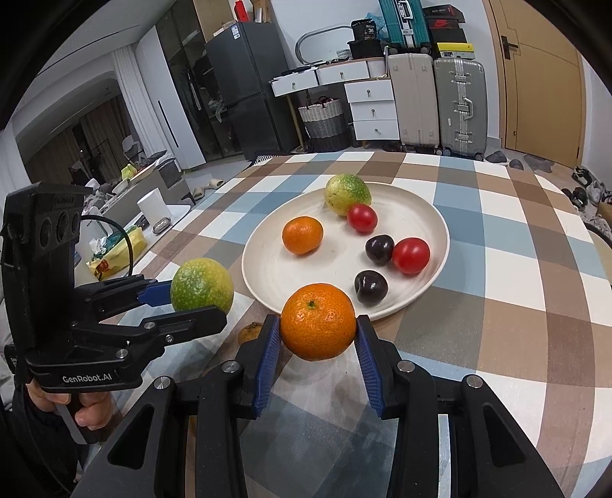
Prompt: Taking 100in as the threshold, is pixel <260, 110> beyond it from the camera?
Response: no

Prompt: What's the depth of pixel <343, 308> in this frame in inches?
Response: approximately 4.4in

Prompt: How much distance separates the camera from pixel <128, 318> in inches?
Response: approximately 9.6in

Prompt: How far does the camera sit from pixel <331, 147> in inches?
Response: approximately 68.4in

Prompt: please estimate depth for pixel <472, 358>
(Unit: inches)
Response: approximately 5.0in

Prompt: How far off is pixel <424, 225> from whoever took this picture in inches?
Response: approximately 8.6in

